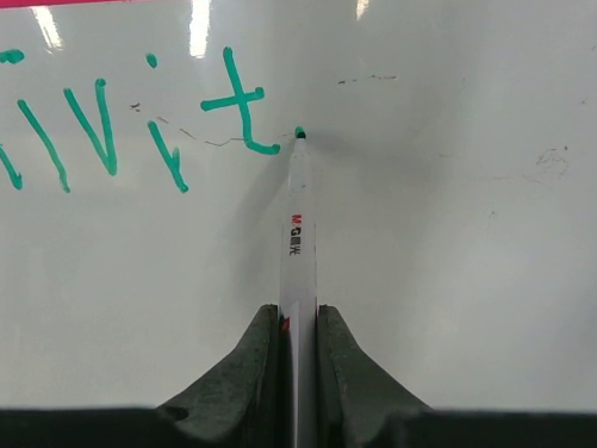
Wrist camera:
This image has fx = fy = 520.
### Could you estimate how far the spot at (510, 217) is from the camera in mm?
207

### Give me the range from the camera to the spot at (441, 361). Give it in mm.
250

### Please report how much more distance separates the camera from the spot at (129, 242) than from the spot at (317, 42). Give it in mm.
43

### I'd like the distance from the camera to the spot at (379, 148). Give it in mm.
188

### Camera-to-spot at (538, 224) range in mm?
209

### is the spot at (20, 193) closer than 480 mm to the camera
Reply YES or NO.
YES

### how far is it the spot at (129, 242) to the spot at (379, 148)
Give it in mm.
106

